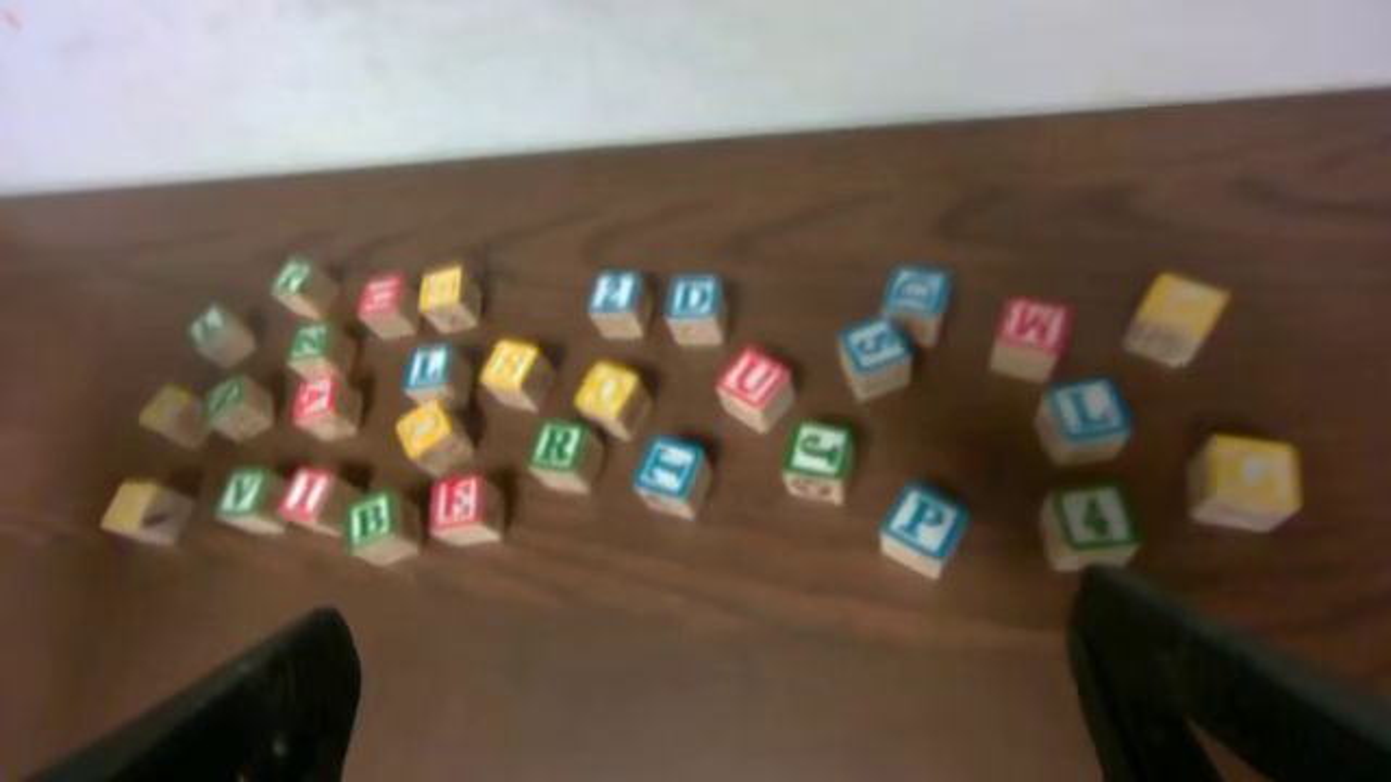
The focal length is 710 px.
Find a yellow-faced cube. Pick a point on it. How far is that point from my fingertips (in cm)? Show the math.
Where the fingertips would meet: pixel (687, 646), depth ≈ 9.5 cm
Yellow-faced cube: pixel (611, 400), depth ≈ 40.2 cm
Forward = object depth − fingertip depth = 40.2 − 9.5 = 30.7 cm
Right of the fingertips ≈ -4.4 cm
Down from the fingertips ≈ -2.7 cm
Distance = √(forward² + right² + down²) = √(30.7² + (-4.4)² + (-2.7)²) = 31.1 cm
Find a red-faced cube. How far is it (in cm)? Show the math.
Position in the image: (1031, 337)
Edge pixels: (1021, 376), (1040, 302)
Size in pixels = √((1040 − 1021)² + (376 − 302)²) = 76 px
True size ≈ 4.0 cm
Depth = focal length × true size / size in pixels = 710 × 4.0 / 76 = 37.4 cm
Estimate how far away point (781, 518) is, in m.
0.376
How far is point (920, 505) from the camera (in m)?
0.332
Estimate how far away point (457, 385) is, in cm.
45.2
